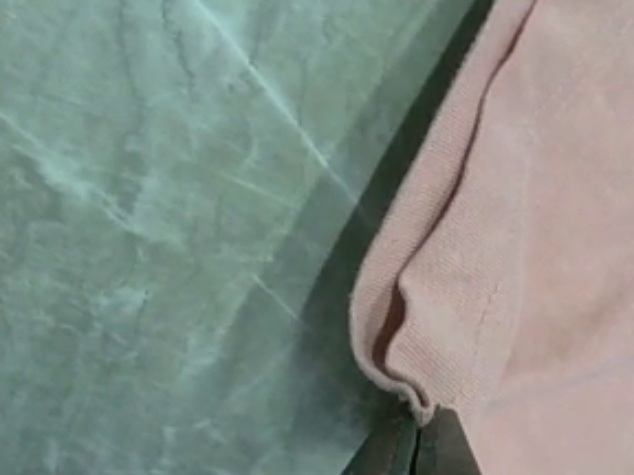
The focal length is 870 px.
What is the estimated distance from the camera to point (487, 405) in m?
0.194

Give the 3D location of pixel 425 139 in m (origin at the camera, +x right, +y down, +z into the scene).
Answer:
(0.021, -0.019, 0.168)

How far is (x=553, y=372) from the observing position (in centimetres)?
19.7

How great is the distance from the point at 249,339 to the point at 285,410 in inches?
0.71

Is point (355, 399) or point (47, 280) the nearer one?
point (47, 280)

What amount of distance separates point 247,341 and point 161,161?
0.038m

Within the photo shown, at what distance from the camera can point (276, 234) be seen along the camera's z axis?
0.166 meters

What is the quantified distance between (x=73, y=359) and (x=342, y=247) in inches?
2.09

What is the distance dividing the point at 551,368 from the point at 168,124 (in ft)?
0.338

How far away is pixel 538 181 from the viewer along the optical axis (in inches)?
7.28

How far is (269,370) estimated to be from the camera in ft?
0.569

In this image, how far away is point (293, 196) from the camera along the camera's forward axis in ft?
0.542

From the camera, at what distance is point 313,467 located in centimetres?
18.4

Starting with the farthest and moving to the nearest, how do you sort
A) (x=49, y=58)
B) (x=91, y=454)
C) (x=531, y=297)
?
(x=531, y=297), (x=91, y=454), (x=49, y=58)

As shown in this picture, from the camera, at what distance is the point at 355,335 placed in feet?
0.553

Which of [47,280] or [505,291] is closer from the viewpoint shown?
[47,280]

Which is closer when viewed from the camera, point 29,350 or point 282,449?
point 29,350

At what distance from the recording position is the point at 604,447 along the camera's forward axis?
21.3 cm

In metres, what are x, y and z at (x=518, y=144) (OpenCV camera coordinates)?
(0.042, -0.020, 0.179)

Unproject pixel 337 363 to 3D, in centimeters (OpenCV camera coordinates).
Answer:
(0.4, 2.6, 17.9)

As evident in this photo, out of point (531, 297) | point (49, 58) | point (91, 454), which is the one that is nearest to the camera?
point (49, 58)

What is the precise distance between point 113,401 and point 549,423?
10.3 centimetres

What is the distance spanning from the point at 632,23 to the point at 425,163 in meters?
0.058
